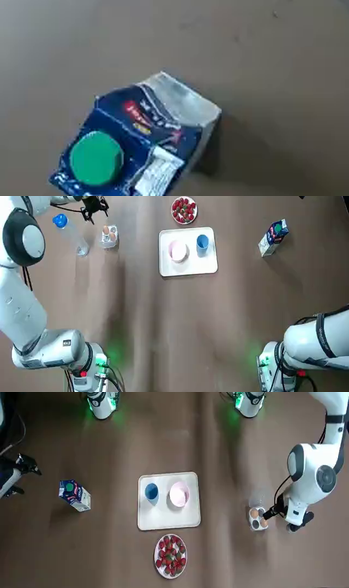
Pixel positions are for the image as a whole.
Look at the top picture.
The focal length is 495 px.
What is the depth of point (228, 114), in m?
0.486
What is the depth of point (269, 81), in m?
0.477
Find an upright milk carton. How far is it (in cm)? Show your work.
Position in the image: (125, 163)
Edge pixels: (89, 114), (177, 180)
Size in pixels = √((177 - 89)² + (180 - 114)²) = 110 px
Real size ≈ 7.0 cm
Distance = focal length × real size / size in pixels = 495 × 7.0 / 110 = 31.5 cm
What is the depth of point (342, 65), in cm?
46.5
